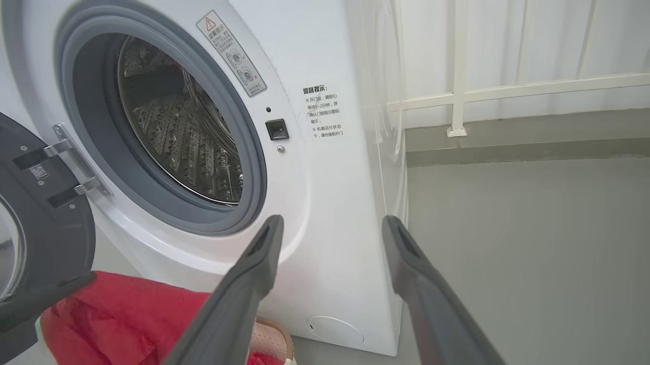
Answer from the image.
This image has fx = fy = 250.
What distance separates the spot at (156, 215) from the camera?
43.5 centimetres.
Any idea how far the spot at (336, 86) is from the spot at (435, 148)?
83.5 centimetres.
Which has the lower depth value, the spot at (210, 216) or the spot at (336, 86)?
The spot at (336, 86).
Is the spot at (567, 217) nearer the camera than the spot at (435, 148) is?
Yes.
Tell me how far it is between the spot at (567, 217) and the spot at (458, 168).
35.8 centimetres.
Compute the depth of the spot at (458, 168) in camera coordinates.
91.5 centimetres.
